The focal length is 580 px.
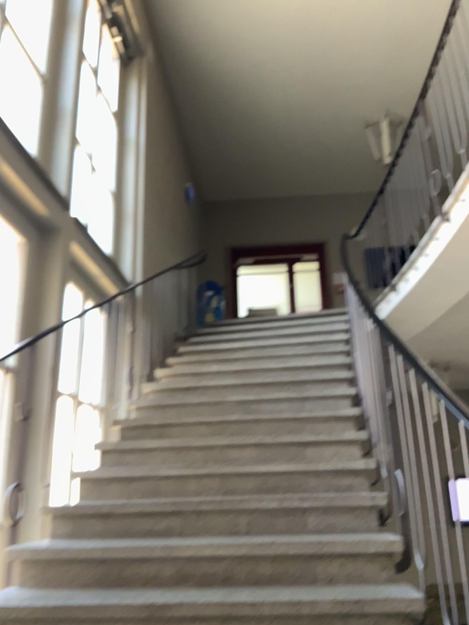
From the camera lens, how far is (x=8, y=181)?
323cm

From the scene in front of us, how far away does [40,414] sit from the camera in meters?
3.47

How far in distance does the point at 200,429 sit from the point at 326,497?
105 centimetres

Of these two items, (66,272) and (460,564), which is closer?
(460,564)

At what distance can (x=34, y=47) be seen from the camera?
385 centimetres

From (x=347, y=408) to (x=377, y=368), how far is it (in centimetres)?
105

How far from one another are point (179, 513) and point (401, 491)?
1144mm

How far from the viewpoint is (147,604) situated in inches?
83.7

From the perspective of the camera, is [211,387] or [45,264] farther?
[211,387]

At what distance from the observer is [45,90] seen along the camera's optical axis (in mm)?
3999

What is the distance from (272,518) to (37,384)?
5.42ft

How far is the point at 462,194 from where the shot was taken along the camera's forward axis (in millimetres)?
3524

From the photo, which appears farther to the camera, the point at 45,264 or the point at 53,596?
the point at 45,264

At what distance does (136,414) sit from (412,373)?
232cm

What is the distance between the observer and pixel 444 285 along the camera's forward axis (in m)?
4.61

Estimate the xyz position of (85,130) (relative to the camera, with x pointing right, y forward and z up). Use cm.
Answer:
(-115, 444, 141)

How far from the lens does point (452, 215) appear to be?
3.72 metres

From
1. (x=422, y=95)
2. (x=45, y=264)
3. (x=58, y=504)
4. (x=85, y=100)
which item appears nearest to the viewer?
(x=58, y=504)

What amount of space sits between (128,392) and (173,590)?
213cm

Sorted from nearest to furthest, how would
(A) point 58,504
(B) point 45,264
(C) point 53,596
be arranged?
(C) point 53,596
(A) point 58,504
(B) point 45,264

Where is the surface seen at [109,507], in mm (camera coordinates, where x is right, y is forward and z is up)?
(-624, 2920, -974)

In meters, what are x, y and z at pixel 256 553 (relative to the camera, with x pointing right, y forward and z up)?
(0.09, 2.31, -0.95)

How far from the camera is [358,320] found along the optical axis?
2.94 metres
